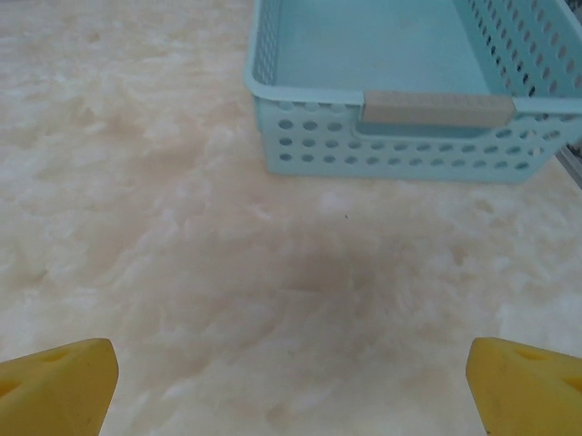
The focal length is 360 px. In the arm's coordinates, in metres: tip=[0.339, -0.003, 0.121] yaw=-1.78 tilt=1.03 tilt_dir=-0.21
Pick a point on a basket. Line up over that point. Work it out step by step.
Basket: at (334, 109)
Going straight down, the gripper lands at: (293, 404)
Gap right in the image ≈ 0.024 m
Gap up in the image ≈ 0.136 m
Image right, in the arm's axes = (cos(yaw), sin(yaw)) = (cos(-1.78), sin(-1.78)) = (-0.208, -0.978)
Image up, in the arm's axes = (-sin(yaw), cos(yaw)) = (0.978, -0.208)
Move = gap right · image right + gap up · image up = 0.024 · (-0.208, -0.978) + 0.136 · (0.978, -0.208) = (0.128, -0.052) m
New position = tip + move = (0.339, -0.003) + (0.128, -0.052) = (0.467, -0.055) m
Distance to move = √(0.128² + (-0.052)²) = 0.138 m
Lined up before moving (within 0.02 m)? 0.138 ≥ 0.02, so no
